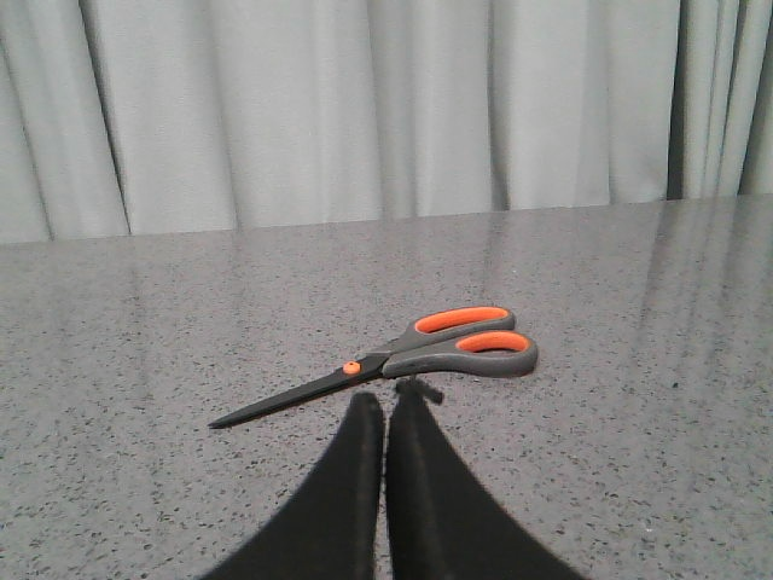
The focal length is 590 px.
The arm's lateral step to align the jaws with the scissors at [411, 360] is 1.7 cm to the right.
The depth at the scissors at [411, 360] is 34.0 cm.
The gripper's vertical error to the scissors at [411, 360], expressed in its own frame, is 9.8 cm down.
